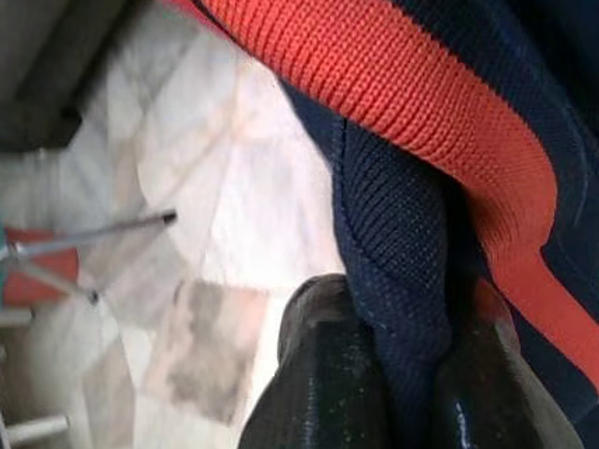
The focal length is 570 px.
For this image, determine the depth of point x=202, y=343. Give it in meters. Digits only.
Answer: 1.282
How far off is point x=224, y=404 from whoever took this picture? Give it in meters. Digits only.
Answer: 1.223
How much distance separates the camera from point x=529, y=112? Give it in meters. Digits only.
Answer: 0.070
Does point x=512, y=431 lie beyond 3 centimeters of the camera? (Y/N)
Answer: Y.
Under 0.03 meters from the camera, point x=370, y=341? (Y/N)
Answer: N.
